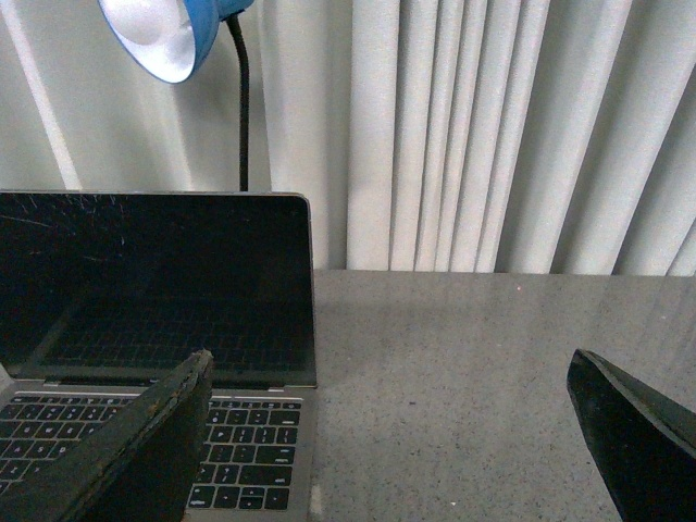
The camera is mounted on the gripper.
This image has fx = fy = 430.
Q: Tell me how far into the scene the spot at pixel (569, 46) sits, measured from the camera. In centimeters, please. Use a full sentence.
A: The range from the camera to the spot at pixel (569, 46) is 47.7 centimeters.
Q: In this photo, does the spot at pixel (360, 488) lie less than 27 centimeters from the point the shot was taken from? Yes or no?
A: no
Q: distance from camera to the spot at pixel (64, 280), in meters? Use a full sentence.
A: The spot at pixel (64, 280) has a depth from the camera of 0.347 meters.
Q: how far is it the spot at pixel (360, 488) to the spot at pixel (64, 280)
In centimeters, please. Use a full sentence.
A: The distance separating the spot at pixel (360, 488) and the spot at pixel (64, 280) is roughly 29.0 centimeters.
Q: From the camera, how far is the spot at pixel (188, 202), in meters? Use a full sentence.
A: From where the picture was taken, the spot at pixel (188, 202) is about 0.302 meters away.
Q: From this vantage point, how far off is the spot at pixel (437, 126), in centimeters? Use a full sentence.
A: The spot at pixel (437, 126) is at a depth of 50.3 centimeters.
